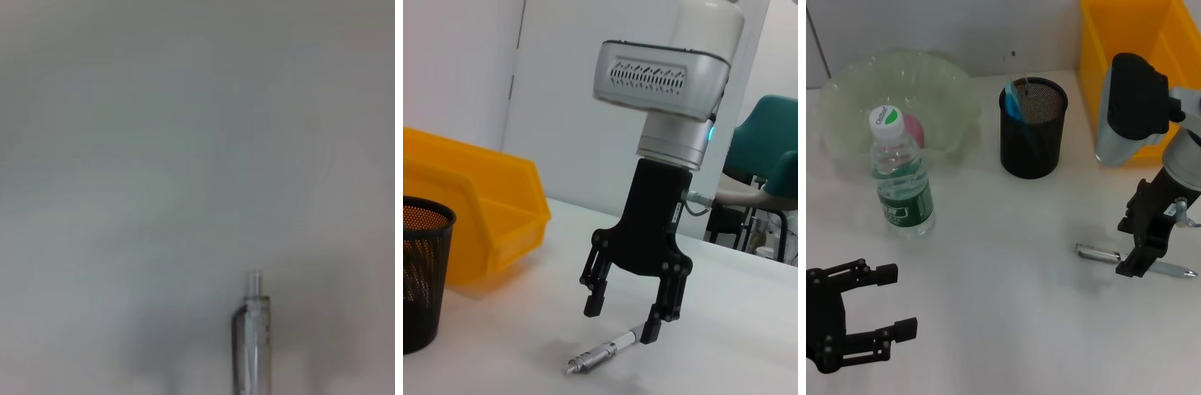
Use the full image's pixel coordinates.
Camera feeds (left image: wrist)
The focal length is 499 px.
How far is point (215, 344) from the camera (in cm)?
21.3
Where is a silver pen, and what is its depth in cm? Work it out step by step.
Position in the image: (250, 340)
Edges: (231, 334), (270, 333)
Size in the image = √((270 − 231)² + (334 − 333)²) = 39 px
True size ≈ 1.6 cm
Depth = focal length × true size / size in the image = 499 × 1.6 / 39 = 20.5 cm
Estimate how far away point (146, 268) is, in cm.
22.1
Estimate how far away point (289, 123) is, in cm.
23.5
